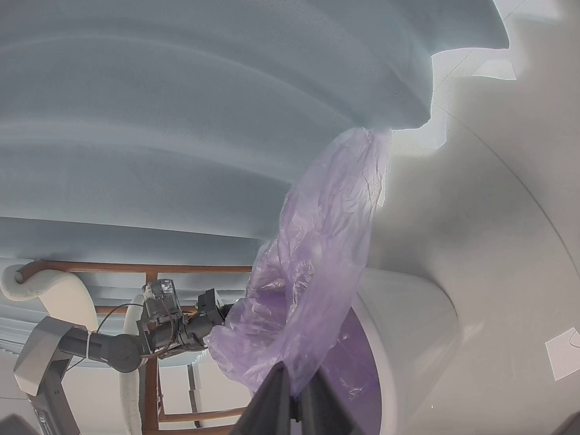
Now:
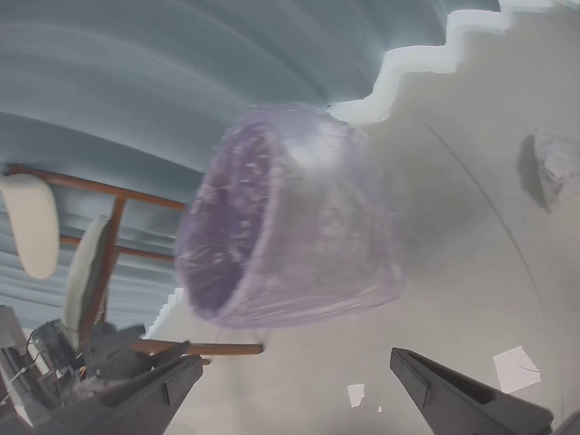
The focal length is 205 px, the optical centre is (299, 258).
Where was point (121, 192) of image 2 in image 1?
[149, 268]
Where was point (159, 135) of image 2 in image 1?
[177, 210]
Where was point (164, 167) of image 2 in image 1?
[191, 233]
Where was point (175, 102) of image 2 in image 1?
[185, 167]
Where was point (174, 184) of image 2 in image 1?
[206, 250]
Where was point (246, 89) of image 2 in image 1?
[273, 147]
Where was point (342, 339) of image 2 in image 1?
[416, 417]
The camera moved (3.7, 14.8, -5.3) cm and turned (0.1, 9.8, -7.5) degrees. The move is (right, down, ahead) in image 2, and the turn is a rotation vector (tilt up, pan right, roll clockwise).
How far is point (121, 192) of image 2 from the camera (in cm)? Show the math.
Same point in image 1: (149, 268)
Lens distortion: too large to triangulate
Depth ≈ 41.5 cm
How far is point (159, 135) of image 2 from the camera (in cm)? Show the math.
Same point in image 1: (177, 210)
Lens distortion: too large to triangulate
Depth ≈ 35.3 cm
